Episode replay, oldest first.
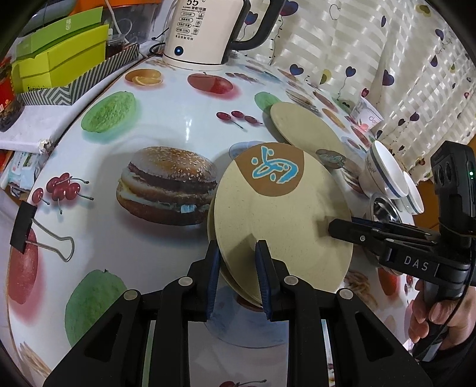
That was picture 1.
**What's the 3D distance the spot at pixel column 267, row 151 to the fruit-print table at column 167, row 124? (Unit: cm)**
Looks like 12.3 cm.

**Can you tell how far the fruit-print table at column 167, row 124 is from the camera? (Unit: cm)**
The fruit-print table at column 167, row 124 sits about 19.3 cm away.

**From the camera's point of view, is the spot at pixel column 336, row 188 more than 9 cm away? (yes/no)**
Yes.

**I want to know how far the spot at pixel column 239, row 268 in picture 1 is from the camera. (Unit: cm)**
It's 11.7 cm away.

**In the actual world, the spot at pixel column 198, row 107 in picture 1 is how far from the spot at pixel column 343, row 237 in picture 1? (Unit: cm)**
About 23.6 cm apart.

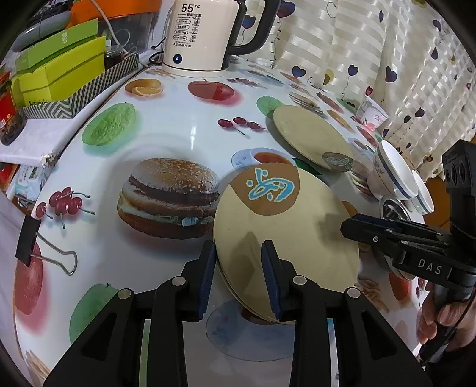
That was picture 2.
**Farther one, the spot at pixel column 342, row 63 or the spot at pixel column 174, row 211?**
The spot at pixel column 342, row 63 is further away.

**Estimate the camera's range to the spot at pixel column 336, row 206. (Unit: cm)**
Maybe 17.8 cm.

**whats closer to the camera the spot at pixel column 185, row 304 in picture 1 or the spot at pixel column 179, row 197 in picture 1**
Should be the spot at pixel column 185, row 304 in picture 1.

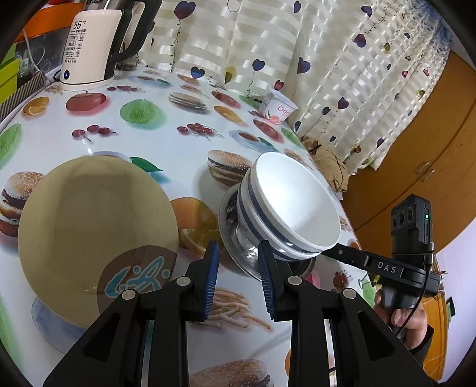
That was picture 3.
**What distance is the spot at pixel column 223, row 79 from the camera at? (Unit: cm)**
Its depth is about 51.1 cm.

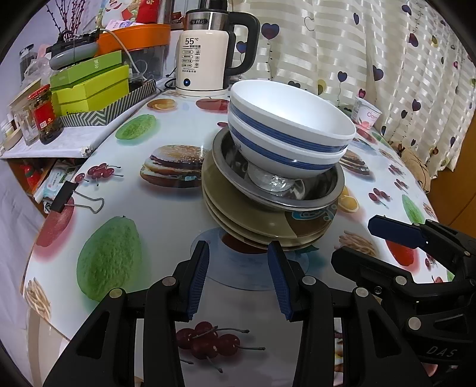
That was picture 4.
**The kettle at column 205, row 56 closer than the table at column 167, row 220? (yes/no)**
No.

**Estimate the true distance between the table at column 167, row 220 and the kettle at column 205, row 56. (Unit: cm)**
That's roughly 37.9 cm.

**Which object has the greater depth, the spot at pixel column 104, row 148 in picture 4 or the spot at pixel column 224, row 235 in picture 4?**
The spot at pixel column 104, row 148 in picture 4 is the more distant one.

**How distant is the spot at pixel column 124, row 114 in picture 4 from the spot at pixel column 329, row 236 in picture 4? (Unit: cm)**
It comes to 44.4 cm.

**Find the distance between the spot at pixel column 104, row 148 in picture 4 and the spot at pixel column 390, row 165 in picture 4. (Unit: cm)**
I'd say 62.3 cm.

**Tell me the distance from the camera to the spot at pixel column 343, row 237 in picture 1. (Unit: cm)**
Somewhere near 14.7 cm.

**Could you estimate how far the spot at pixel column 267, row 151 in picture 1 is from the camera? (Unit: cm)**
The camera is 15.7 cm from the spot at pixel column 267, row 151 in picture 1.

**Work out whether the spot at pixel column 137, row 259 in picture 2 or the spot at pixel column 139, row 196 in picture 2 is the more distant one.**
Probably the spot at pixel column 139, row 196 in picture 2.

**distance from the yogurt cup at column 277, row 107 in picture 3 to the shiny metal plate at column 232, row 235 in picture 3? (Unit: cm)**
About 47.2 cm apart.

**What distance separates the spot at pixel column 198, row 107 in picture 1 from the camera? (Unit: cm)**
22.7 cm from the camera.

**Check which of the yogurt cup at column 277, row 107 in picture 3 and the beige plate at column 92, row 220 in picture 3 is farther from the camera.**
the yogurt cup

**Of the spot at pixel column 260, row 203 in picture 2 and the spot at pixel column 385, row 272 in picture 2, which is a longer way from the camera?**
It would be the spot at pixel column 385, row 272 in picture 2.

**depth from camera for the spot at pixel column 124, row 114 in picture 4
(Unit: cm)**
31.9 cm from the camera.

